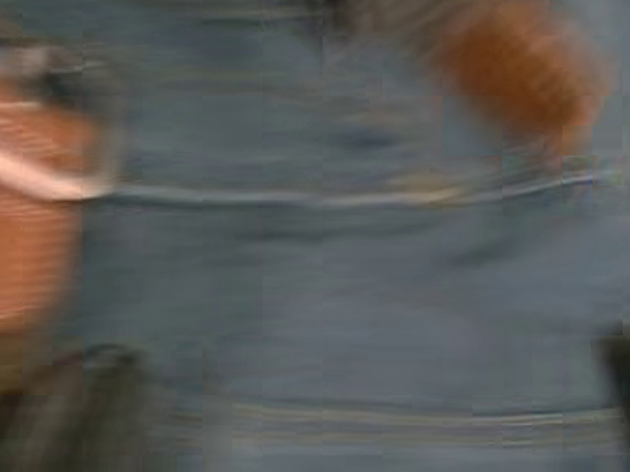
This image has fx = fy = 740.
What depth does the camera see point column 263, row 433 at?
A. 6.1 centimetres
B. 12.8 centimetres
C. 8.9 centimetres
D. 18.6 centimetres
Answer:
D
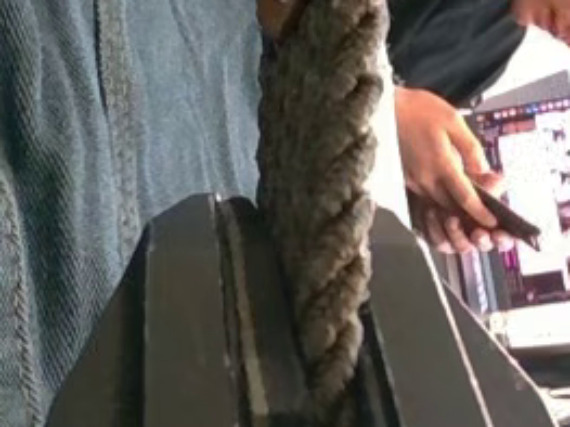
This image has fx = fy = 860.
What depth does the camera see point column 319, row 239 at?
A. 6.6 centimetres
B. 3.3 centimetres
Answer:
A
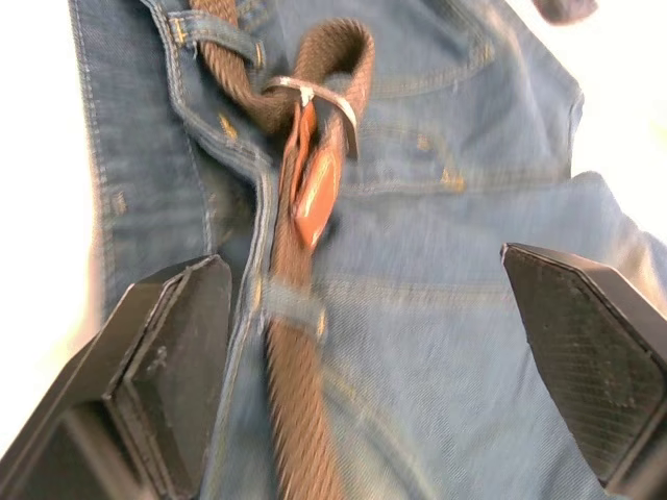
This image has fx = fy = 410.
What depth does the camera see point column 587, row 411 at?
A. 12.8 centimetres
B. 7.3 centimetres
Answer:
B
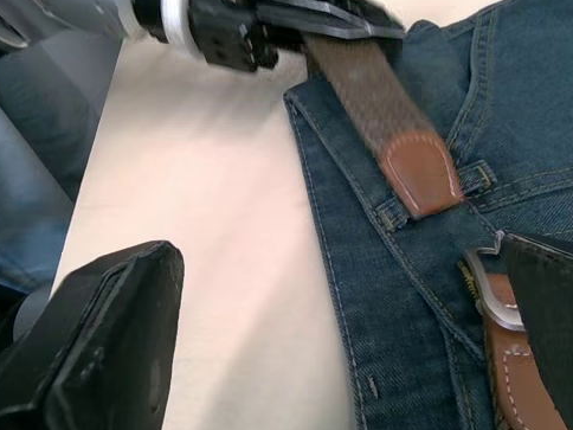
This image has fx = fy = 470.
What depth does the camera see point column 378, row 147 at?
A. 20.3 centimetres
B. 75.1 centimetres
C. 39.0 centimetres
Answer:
A
